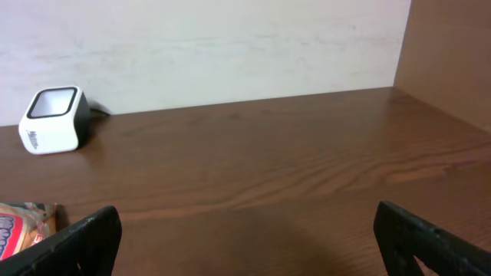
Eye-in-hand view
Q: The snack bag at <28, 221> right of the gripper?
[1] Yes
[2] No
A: 2
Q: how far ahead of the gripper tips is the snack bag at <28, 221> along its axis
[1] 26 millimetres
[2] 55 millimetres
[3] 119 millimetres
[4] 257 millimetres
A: 3
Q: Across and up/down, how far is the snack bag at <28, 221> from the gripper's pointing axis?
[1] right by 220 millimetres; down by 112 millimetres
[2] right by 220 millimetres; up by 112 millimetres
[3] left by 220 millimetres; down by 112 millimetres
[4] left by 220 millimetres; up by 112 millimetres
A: 3
